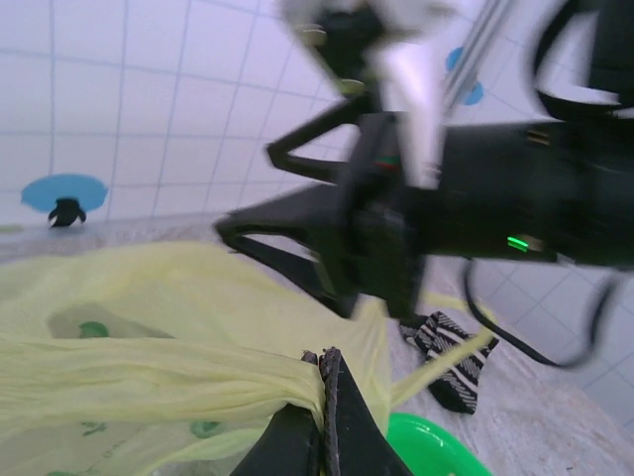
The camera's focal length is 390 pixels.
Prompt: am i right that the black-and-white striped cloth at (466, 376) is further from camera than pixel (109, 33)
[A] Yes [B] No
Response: [A] Yes

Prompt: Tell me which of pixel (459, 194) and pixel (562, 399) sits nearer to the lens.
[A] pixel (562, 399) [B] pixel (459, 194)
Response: [B] pixel (459, 194)

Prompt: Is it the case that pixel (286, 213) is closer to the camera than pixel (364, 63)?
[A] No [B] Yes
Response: [A] No

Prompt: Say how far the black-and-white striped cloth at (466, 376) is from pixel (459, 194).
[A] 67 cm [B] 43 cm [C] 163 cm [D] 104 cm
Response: [B] 43 cm

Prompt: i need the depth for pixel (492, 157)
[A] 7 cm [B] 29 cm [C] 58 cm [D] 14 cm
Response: [D] 14 cm

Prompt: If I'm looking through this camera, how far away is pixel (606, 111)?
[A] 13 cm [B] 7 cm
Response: [A] 13 cm

